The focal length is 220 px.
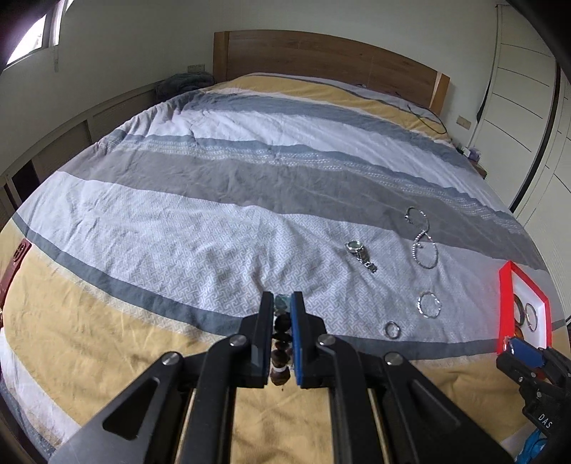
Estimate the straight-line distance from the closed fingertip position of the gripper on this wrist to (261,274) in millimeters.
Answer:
121

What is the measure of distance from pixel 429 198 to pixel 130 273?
586mm

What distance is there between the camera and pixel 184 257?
253 millimetres

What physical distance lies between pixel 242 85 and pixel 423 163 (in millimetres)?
1060

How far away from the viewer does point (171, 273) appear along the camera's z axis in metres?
0.236

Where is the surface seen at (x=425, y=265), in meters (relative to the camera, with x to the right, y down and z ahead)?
(0.223, 0.039, 0.288)

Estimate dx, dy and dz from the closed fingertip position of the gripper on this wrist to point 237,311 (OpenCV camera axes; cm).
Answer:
(-4.6, 3.9, 8.5)

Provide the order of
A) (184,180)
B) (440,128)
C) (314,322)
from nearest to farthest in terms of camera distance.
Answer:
(314,322) < (184,180) < (440,128)

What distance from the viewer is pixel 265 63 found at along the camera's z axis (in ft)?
4.051

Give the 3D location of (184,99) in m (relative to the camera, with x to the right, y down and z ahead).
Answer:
(-0.488, -0.702, 0.848)

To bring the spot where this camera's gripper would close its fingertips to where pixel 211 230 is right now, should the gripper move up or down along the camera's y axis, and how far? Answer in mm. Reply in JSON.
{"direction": "up", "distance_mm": 48}

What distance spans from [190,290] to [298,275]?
0.413 ft

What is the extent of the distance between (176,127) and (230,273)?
588mm

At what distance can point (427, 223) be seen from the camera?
354 millimetres

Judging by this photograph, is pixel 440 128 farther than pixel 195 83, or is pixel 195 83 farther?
pixel 195 83

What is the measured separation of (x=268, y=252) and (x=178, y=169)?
11.26 inches

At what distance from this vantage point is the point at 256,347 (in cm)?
7.2

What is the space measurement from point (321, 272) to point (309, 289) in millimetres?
29

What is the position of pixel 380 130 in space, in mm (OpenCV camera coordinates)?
(412, -462, 774)

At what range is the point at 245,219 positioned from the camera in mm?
311

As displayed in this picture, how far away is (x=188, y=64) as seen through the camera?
129.0 cm

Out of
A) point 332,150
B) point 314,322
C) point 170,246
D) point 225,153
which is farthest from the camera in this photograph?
point 332,150

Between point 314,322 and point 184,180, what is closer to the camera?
point 314,322

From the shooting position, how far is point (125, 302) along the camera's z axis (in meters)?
0.199

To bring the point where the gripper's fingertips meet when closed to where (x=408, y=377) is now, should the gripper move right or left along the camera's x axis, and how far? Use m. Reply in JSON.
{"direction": "right", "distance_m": 0.039}

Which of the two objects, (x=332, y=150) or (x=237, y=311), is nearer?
(x=237, y=311)

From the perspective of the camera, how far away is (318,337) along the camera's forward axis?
76mm
